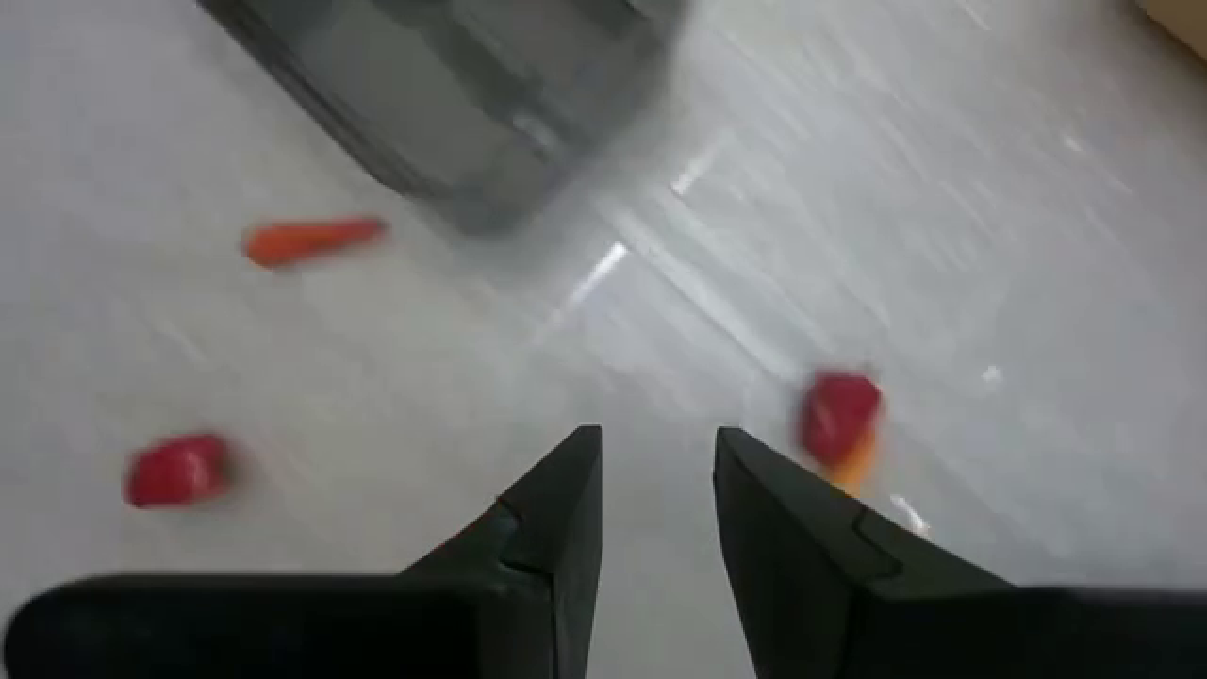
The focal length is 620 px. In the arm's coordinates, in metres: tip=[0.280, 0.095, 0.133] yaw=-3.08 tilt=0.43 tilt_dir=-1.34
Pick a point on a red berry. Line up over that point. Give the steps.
Red berry: at (178, 470)
Going straight down, the gripper lands at: (659, 412)
Error right in the image ~ -0.179 m
Error up in the image ~ -0.022 m
Image right, in the arm's axes = (cos(yaw), sin(yaw)) = (cos(-3.08), sin(-3.08)) = (-0.998, -0.062)
Image up, in the arm's axes = (-sin(yaw), cos(yaw)) = (0.062, -0.998)
Move = error right * image right + error up * image up = -0.179 * (-0.998, -0.062) + (-0.022) * (0.062, -0.998) = (0.177, 0.033) m
Target = tip + move = (0.280, 0.095) + (0.177, 0.033) = (0.457, 0.128) m
Length of the move = sqrt(0.177**2 + 0.033**2) = 0.180 m
Lined up before moving (within 0.02 m)? 0.180 >= 0.02, so no
